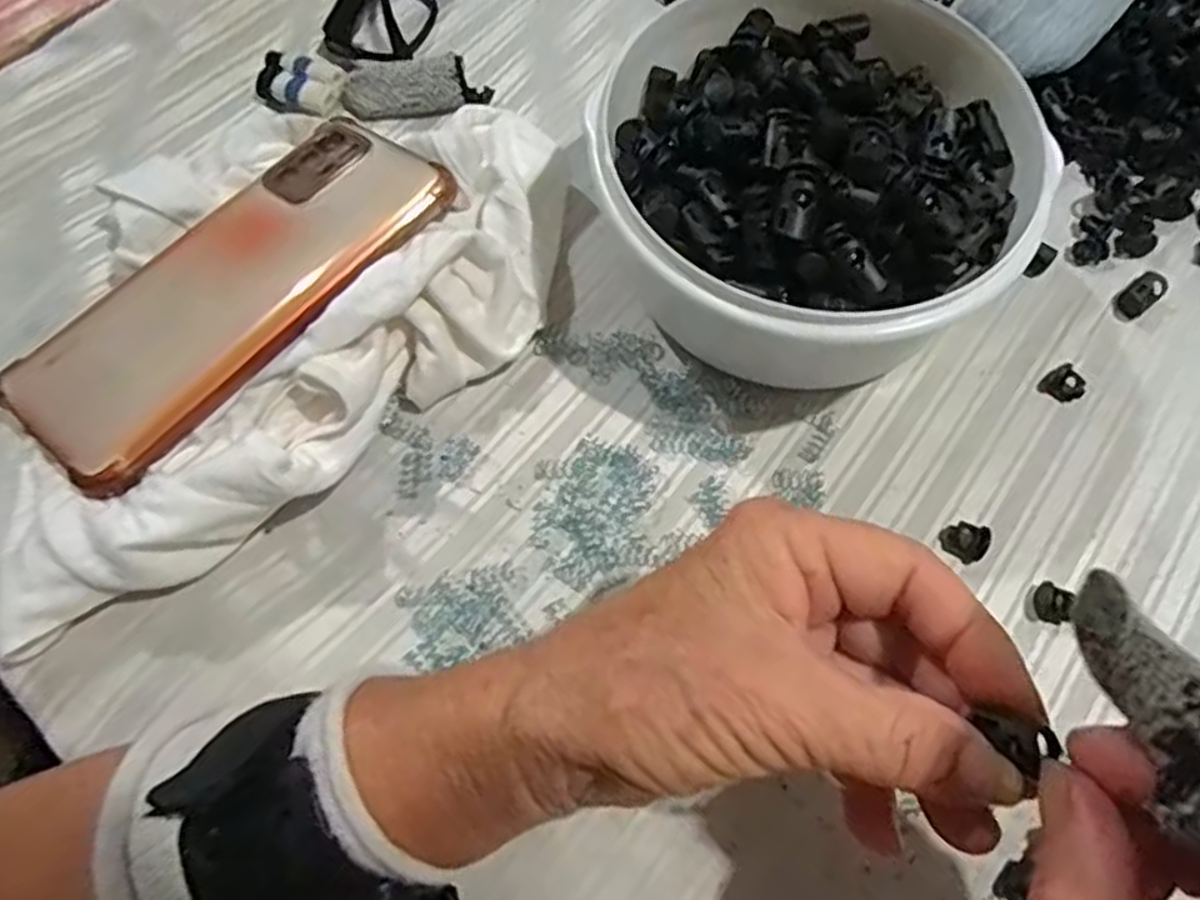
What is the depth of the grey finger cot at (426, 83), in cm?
37.1
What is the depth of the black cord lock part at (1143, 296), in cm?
34.5
